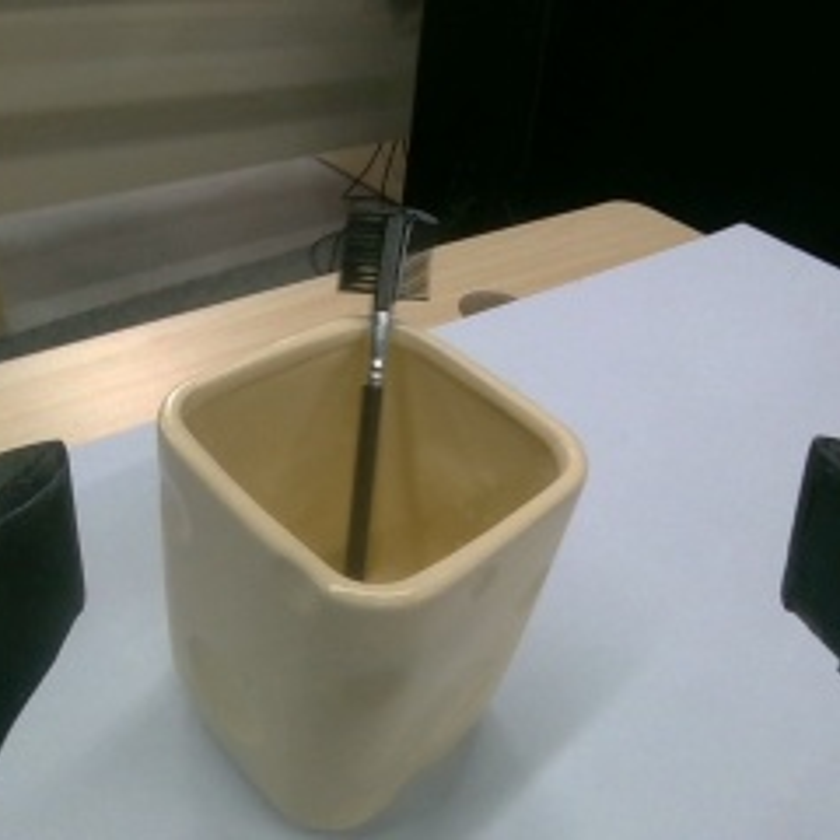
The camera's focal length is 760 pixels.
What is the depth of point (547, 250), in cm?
55.2
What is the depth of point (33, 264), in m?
1.483
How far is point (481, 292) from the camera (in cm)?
49.2
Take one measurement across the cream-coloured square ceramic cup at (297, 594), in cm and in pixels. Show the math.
Actual size ~ 12.0 cm
Opposite edges: (211, 724), (458, 355)
Apparent size = sqrt((458 - 211)**2 + (724 - 355)**2) = 444 px
